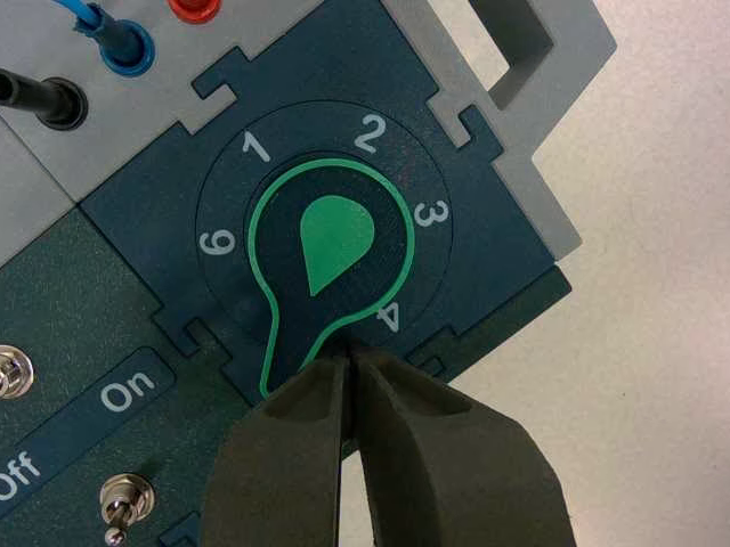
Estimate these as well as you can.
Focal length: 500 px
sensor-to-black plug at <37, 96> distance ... 0.112 m
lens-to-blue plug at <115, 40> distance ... 0.114 m
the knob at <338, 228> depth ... 0.120 m
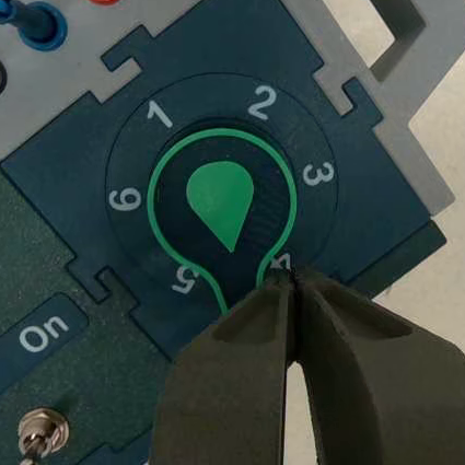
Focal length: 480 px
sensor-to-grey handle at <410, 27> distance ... 0.156 m
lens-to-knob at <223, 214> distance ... 0.131 m
